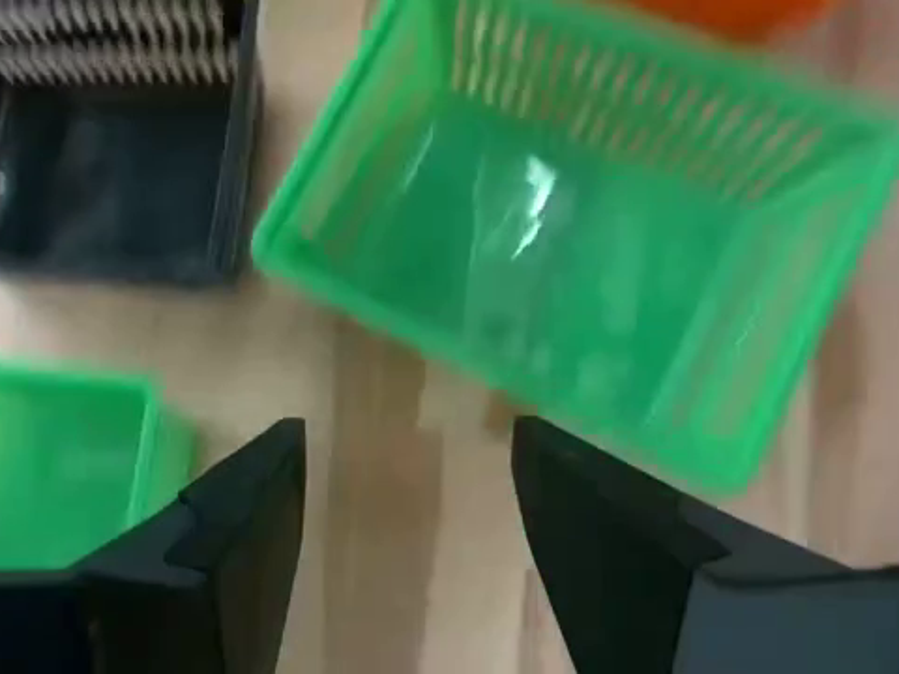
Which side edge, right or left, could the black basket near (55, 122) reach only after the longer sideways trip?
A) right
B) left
A

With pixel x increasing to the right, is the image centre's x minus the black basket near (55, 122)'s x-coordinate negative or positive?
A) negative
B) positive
B

